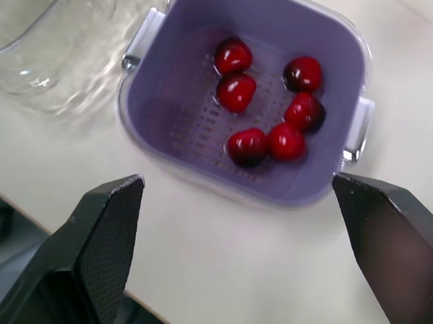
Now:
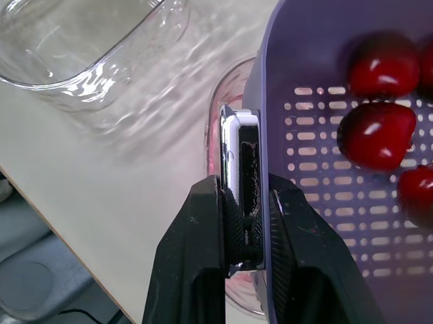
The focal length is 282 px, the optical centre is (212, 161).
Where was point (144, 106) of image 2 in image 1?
[90, 83]
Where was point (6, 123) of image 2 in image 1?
out of view
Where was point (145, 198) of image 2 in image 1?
[104, 165]
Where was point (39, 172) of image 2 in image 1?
out of view
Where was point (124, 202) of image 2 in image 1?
[84, 172]
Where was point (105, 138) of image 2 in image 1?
[58, 118]
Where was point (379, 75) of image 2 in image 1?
moved
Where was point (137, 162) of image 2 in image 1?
[91, 134]
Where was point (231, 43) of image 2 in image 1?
hidden
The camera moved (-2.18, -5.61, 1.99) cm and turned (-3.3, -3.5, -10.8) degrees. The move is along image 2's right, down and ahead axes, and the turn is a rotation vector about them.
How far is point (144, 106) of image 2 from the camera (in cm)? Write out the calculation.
Same point in image 1: (90, 83)
Lens distortion: small
Corrected for the turn = (90, 83) rotated by (3.3, 3.5, 10.8) degrees = (126, 47)
Disparity in y = 47 - 106 = -59 px
Pixels from centre = 47 - 161 = -114 px
Depth = (focal length * move down - pixels from centre * move ahead) / disparity = (282 * (-5.61) - (-114) * 1.99) / (-59) = (-1582.02 - (-226.86)) / (-59) = -1355.16 / (-59) = 23.0 cm
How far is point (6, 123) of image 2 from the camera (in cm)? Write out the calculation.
Same point in image 1: out of view, so can't triangulate
Depth: about 22.5 cm
